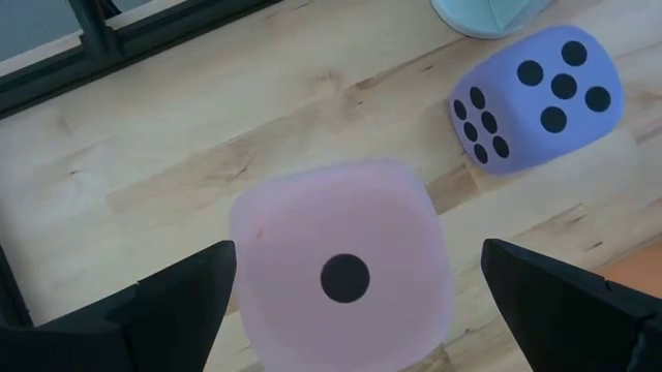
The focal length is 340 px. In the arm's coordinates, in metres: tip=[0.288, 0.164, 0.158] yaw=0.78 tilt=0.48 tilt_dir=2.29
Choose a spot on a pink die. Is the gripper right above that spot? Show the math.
Pink die: at (345, 290)
Spot straight below the gripper: (361, 246)
Gap right in the image ≈ -0.005 m
Gap up in the image ≈ -0.015 m
Image right, in the arm's axes = (cos(yaw), sin(yaw)) = (cos(0.78), sin(0.78)) = (0.711, 0.703)
Image up, in the arm's axes = (-sin(yaw), cos(yaw)) = (-0.703, 0.711)
Move = gap right * image right + gap up * image up = -0.005 * (0.711, 0.703) + (-0.015) * (-0.703, 0.711) = (0.007, -0.014) m
Target = tip + move = (0.288, 0.164) + (0.007, -0.014) = (0.295, 0.150) m
Length of the move = sqrt(0.007^2 + (-0.014)^2) = 0.016 m
Lined up (within 0.02 m)? 0.016 < 0.02, so yes
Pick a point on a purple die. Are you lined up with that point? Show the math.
Purple die: at (539, 98)
Spot straight below the gripper: (361, 246)
Gap right in the image ≈ 0.121 m
Gap up in the image ≈ 0.088 m
Image right, in the arm's axes = (cos(yaw), sin(yaw)) = (cos(0.78), sin(0.78)) = (0.711, 0.703)
Image up, in the arm's axes = (-sin(yaw), cos(yaw)) = (-0.703, 0.711)
Move = gap right * image right + gap up * image up = 0.121 * (0.711, 0.703) + 0.088 * (-0.703, 0.711) = (0.024, 0.148) m
Target = tip + move = (0.288, 0.164) + (0.024, 0.148) = (0.312, 0.312) m
Length of the move = sqrt(0.024^2 + 0.148^2) = 0.150 m
Lined up (within 0.02 m)? 0.150 >= 0.02, so no
